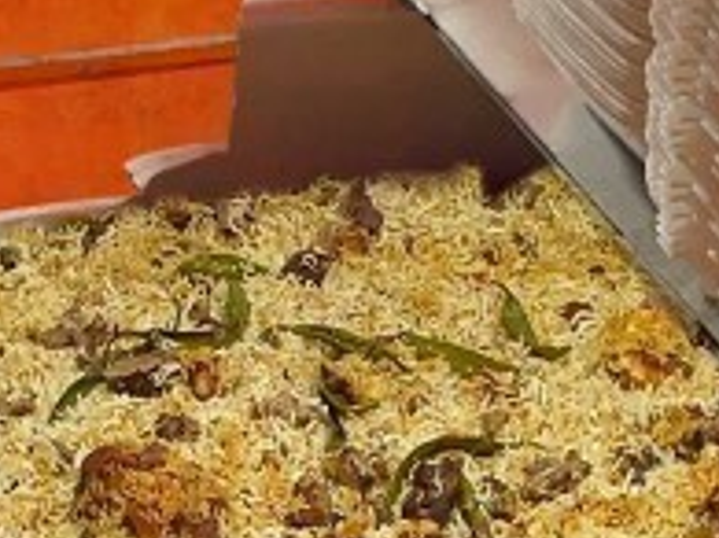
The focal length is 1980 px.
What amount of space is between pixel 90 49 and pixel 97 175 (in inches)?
15.9

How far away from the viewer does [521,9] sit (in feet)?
9.62

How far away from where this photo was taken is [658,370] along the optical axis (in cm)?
320

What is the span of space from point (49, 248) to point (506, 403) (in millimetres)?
897

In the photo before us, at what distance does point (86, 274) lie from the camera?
3417 millimetres

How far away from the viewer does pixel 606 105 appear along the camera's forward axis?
2.69m

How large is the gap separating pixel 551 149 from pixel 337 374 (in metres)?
0.64

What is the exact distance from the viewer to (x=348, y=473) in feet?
9.78

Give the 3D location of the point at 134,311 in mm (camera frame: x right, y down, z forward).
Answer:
(-379, 71, 3314)

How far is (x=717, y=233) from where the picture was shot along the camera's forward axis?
2.30 m

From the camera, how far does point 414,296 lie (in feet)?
11.0

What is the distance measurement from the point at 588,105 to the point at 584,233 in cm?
77

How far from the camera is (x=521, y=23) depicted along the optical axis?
2966mm

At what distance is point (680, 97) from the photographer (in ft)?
7.69

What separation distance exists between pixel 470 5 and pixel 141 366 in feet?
2.52

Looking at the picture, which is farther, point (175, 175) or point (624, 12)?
point (175, 175)

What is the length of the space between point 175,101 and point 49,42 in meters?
0.43

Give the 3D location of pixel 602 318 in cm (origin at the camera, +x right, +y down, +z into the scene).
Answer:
(40, 8, 333)

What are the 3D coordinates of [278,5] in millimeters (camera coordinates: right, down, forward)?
(-141, -456, 3438)
